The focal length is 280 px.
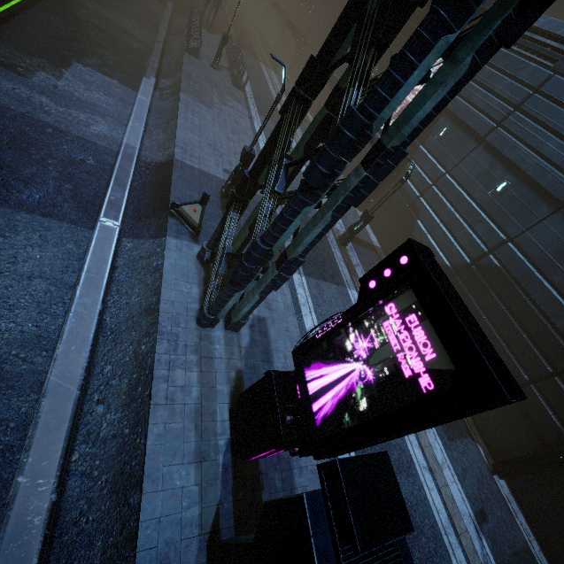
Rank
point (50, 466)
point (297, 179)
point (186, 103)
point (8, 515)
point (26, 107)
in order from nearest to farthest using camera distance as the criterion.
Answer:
point (8, 515) → point (50, 466) → point (26, 107) → point (186, 103) → point (297, 179)

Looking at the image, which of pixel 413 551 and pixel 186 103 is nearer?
pixel 413 551

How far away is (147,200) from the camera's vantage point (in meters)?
11.4

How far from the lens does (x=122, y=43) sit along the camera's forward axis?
1921 centimetres

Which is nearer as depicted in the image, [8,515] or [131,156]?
[8,515]

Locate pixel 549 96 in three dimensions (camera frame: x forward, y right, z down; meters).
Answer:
(13.92, 13.15, -9.10)

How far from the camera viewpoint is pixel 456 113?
1779cm

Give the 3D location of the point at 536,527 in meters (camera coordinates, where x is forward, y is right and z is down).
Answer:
(11.28, 10.11, 9.77)

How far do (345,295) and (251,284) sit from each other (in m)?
5.43

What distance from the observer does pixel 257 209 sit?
8.70 meters

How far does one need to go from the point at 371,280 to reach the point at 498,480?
13752mm

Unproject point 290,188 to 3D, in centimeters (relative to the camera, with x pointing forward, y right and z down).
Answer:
(1790, 55, -592)

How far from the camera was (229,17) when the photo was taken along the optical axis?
41.8 metres

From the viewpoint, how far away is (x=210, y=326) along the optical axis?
845 centimetres

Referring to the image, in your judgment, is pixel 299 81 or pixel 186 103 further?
pixel 186 103

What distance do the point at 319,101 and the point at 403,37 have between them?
11.0m

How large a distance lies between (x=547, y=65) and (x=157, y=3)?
35227 mm

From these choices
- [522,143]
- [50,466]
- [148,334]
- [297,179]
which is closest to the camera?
[50,466]

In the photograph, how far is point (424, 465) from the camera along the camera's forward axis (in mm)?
10182

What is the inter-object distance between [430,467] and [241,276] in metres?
9.99

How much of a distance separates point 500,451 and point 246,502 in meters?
12.6

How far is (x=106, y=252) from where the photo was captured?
8535mm

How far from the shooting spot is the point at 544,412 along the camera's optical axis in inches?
458
